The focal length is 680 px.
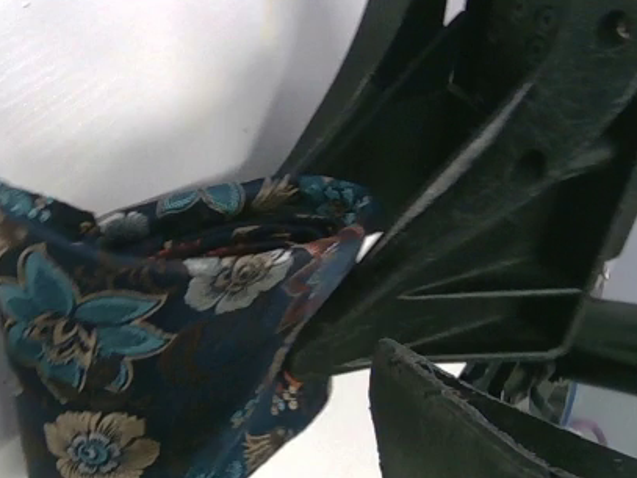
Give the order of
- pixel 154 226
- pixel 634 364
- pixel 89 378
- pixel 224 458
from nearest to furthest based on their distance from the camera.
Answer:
pixel 89 378, pixel 224 458, pixel 154 226, pixel 634 364

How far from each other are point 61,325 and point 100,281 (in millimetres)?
15

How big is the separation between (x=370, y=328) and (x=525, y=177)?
0.054 metres

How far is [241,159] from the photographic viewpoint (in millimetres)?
237

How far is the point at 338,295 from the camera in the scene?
0.605 ft

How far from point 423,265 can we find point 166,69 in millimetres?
96

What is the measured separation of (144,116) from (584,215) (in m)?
0.123

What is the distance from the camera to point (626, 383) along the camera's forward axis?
47.3cm

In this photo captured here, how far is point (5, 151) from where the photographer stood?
0.162 metres

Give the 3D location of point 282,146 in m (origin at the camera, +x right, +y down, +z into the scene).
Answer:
(-0.014, -0.034, 0.254)

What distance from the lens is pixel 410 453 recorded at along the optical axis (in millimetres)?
121

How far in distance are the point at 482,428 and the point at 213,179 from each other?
15.0 cm

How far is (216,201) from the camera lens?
195 millimetres

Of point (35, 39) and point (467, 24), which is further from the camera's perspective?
point (467, 24)

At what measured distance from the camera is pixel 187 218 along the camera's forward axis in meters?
0.193

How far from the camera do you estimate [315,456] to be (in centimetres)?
29.4

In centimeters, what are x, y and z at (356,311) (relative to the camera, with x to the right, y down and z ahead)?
(0.9, 1.9, 18.3)

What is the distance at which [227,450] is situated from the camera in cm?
16.4

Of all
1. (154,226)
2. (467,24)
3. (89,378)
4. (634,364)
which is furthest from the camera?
(634,364)

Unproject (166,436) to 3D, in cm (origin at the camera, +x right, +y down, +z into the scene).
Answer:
(-3.4, 4.4, 14.7)

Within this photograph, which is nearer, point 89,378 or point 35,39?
point 89,378

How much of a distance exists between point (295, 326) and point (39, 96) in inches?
3.49

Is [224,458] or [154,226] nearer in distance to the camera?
[224,458]
